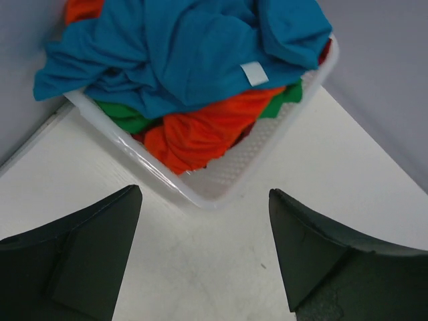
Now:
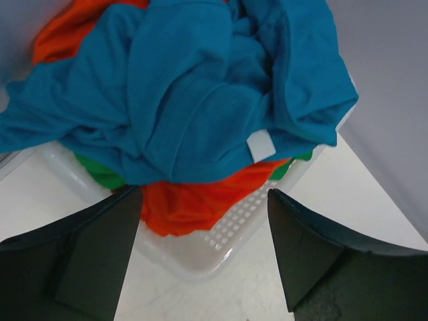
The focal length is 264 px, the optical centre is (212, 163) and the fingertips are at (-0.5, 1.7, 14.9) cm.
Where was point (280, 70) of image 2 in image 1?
[263, 4]
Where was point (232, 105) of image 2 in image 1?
[227, 32]
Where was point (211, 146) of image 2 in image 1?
[214, 67]
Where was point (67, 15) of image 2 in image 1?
out of view
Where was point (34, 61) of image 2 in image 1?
[67, 21]
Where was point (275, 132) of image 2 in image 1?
[266, 64]
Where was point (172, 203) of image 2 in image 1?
[186, 132]
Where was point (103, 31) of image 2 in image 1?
out of view
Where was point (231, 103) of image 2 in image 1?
[227, 30]
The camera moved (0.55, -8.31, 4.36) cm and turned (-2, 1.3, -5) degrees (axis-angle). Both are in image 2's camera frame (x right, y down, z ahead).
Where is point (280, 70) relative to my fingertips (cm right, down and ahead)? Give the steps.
Match in image 1: (263, 4)
Lens distortion: small
Without the rotation = (263, 4) rotated by (2, -1.3, 5) degrees = (272, -3)
Disparity in y = -3 - 70 = -73 px
Pixels from centre = -3 - 163 = -166 px
Depth = (focal length * move down - pixels from centre * move ahead) / disparity = (264 * (-8.31) - (-166) * 4.36) / (-73) = (-2193.84 - (-723.76)) / (-73) = -1470.08 / (-73) = 20.1 cm
Right of the camera = (x - centre x) * depth / focal length = (280 - 212) * 20.1 / 264 = 5.2 cm
Down from the camera = (y - centre y) * depth / focal length = (70 - 163) * 20.1 / 264 = -7.1 cm
Offset = (right, down, depth) - fingertips = (5.2, -7.1, 20.1) - (-0.5, 1.7, 14.9) = (5.7, -8.8, 5.2) cm
Is that point where the fingertips would close? no
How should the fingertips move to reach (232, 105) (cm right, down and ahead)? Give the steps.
Match in image 1: (227, 32)
Lens distortion: small
Without the rotation = (227, 32) rotated by (2, -1.3, 5) degrees = (233, 22)
Disparity in y = 22 - 105 = -83 px
Pixels from centre = 22 - 163 = -141 px
Depth = (focal length * move down - pixels from centre * move ahead) / disparity = (264 * (-8.31) - (-141) * 4.36) / (-83) = (-2193.84 - (-614.76)) / (-83) = -1579.08 / (-83) = 19.0 cm
Right of the camera = (x - centre x) * depth / focal length = (232 - 212) * 19.0 / 264 = 1.4 cm
Down from the camera = (y - centre y) * depth / focal length = (105 - 163) * 19.0 / 264 = -4.2 cm
Offset = (right, down, depth) - fingertips = (1.4, -4.2, 19.0) - (-0.5, 1.7, 14.9) = (1.9, -5.9, 4.1) cm
Is that point where the fingertips would close? no
